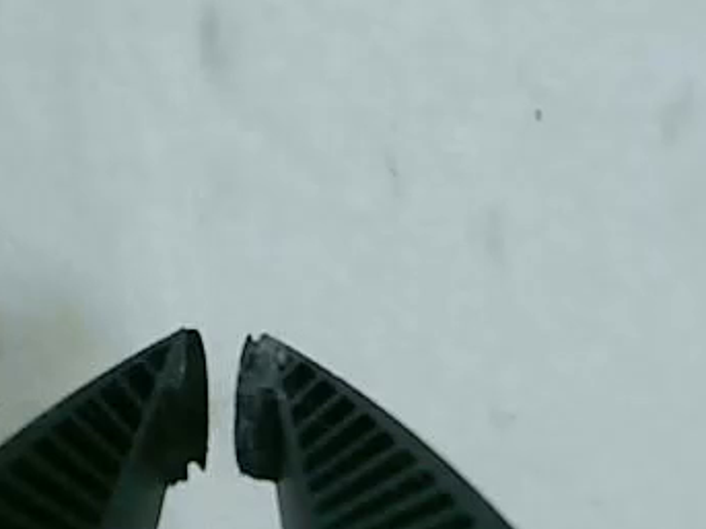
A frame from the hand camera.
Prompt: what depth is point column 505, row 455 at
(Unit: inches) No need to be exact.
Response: approximately 7 in

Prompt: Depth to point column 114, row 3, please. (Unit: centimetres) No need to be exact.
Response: approximately 15 cm

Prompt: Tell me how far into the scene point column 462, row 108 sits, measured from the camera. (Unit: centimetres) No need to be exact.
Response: approximately 18 cm

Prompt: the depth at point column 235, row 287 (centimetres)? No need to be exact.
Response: approximately 16 cm

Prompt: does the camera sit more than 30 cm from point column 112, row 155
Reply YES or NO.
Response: NO

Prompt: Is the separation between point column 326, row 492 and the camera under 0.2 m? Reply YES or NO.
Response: YES

